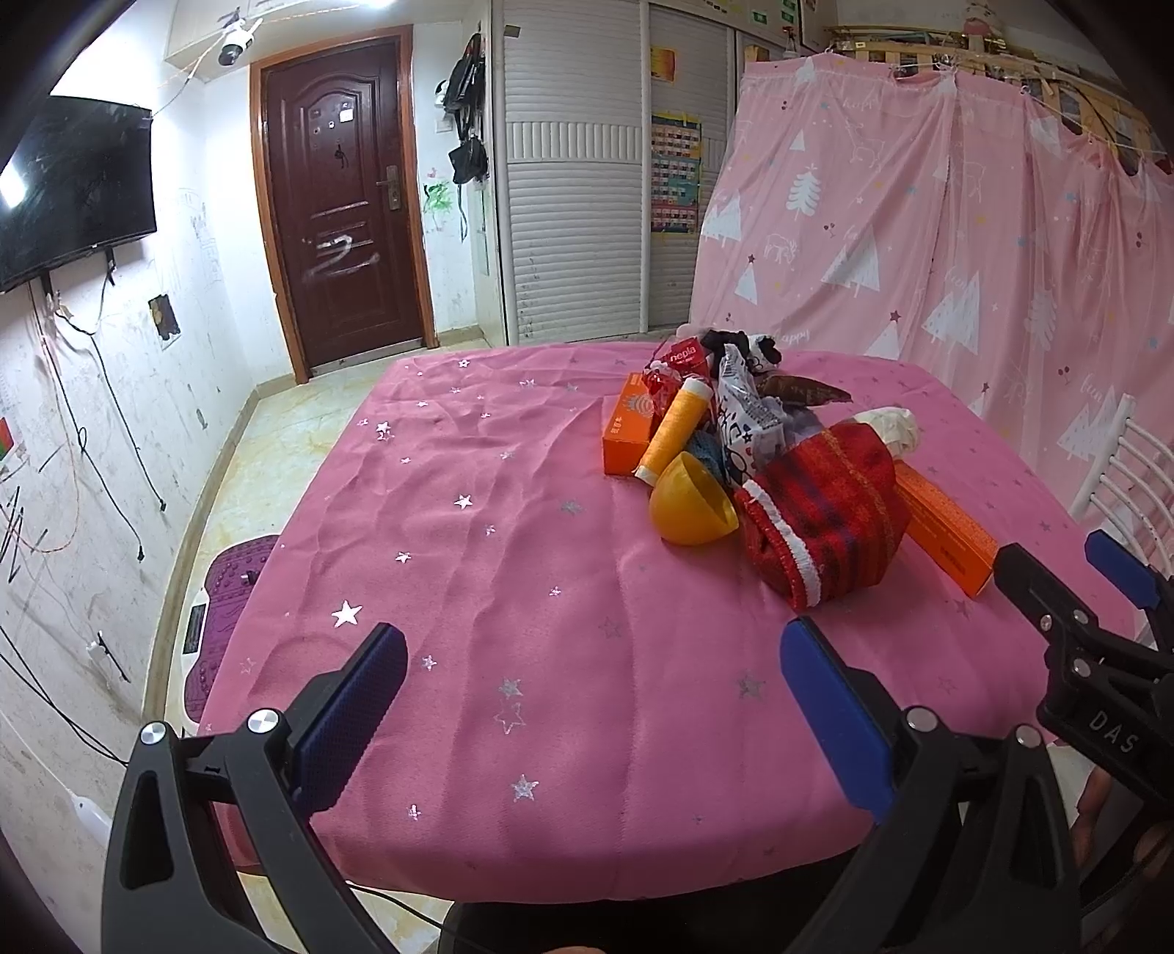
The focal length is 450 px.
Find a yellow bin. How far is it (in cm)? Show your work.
Pixel: (690, 511)
Edges: (662, 473), (713, 540)
Size in pixels = √((713 − 662)² + (540 − 473)²) = 84 px
Physical size ≈ 3.7 cm
Distance = focal length × physical size / size in pixels = 450 × 3.7 / 84 = 19.8 cm
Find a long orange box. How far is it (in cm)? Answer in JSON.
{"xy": [943, 528], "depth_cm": 18.3}
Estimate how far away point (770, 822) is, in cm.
10.7
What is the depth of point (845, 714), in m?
0.07
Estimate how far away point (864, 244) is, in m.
1.01
